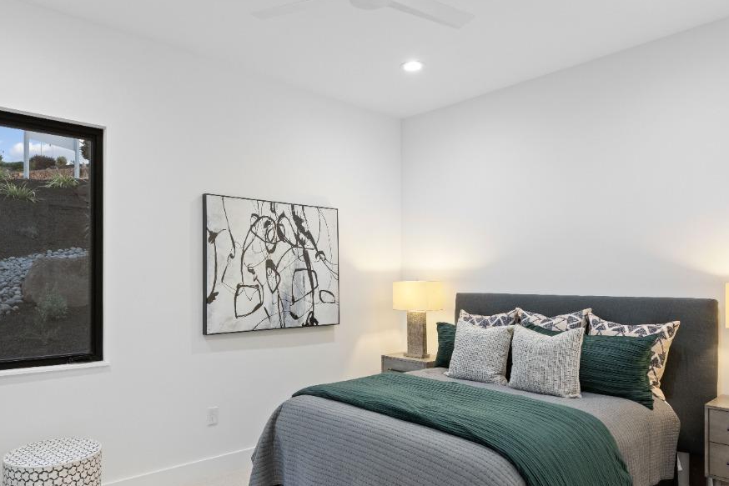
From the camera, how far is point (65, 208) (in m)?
3.13

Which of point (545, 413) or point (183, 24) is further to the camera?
point (183, 24)

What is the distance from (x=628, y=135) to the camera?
367 cm

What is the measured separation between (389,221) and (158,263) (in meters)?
2.17

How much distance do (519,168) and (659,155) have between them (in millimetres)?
954

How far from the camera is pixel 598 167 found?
380cm

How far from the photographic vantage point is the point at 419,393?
2884 mm

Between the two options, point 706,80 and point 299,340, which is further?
point 299,340

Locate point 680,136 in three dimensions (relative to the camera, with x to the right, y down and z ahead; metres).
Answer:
(1.85, -0.62, 3.45)

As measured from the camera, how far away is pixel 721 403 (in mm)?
2909

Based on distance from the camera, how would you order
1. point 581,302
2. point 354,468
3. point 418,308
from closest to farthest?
1. point 354,468
2. point 581,302
3. point 418,308

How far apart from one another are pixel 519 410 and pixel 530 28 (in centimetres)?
218

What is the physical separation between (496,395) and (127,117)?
2.64 metres

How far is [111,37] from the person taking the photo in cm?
329

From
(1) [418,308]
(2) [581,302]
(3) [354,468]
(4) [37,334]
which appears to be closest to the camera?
(3) [354,468]

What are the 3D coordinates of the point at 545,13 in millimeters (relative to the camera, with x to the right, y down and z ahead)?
(981, -1241, 3196)

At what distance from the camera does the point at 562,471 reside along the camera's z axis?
6.97 ft

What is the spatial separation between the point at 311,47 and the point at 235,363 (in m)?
2.13

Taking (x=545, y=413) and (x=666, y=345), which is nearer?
(x=545, y=413)

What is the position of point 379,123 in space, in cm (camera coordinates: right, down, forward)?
(12, -102, 493)

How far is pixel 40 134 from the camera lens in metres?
3.08

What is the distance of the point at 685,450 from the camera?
315 centimetres

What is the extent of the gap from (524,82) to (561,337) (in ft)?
6.55
